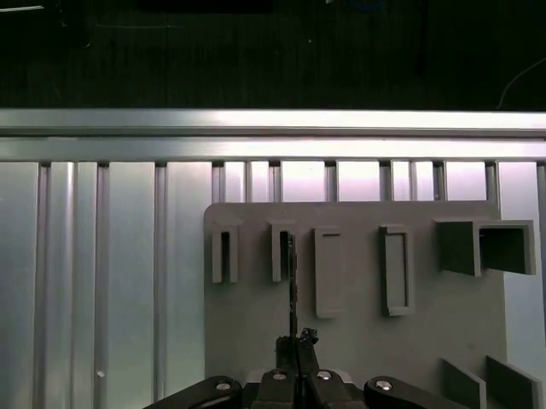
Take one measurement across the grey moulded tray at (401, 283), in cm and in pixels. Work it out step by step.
Actual size ≈ 20.7 cm
Edge pixels: (205, 307), (504, 305)
Apparent size = √((504 - 205)² + (307 - 305)²) = 299 px
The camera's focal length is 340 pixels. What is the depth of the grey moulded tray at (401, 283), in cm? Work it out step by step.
Distance from the camera = focal length × actual size / apparent size = 340 × 20.7 / 299 = 23.5 cm
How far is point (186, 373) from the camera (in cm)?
22.7
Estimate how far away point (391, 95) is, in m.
1.078
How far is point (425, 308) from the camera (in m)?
0.231
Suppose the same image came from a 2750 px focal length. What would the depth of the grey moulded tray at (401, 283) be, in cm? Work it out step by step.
Distance from the camera = focal length × actual size / apparent size = 2750 × 20.7 / 299 = 190.4 cm
